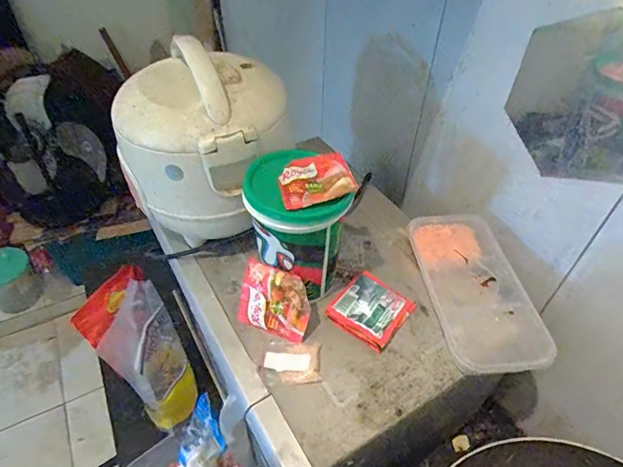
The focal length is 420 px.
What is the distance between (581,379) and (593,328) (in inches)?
3.06

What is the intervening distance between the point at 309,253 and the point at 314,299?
0.298 ft

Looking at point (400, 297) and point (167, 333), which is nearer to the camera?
point (400, 297)

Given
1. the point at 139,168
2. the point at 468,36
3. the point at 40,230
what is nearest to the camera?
the point at 139,168

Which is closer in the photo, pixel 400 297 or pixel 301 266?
pixel 301 266

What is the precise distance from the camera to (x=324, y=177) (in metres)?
0.433

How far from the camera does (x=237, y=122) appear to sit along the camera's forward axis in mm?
441

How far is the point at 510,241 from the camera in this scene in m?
0.591

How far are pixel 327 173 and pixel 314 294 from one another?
0.147 m

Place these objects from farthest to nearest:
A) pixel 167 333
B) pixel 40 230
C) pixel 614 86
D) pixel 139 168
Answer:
pixel 40 230 > pixel 167 333 > pixel 139 168 > pixel 614 86

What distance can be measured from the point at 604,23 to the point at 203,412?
0.638m

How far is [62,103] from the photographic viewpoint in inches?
47.25

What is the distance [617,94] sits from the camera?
395 millimetres

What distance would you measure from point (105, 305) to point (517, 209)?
0.593 meters

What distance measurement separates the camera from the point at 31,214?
1512mm

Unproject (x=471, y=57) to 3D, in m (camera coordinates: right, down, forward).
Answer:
(0.200, -0.220, 0.529)

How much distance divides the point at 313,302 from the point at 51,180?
1.326 m

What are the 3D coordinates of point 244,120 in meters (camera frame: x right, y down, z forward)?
(-0.071, -0.119, 0.446)

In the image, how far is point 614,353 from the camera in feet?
1.570

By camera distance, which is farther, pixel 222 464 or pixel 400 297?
pixel 222 464

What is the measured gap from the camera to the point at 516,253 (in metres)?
0.589

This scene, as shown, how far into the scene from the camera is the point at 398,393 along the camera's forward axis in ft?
1.421

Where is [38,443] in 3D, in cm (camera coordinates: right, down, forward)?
(-91.2, 70.0, 141.1)
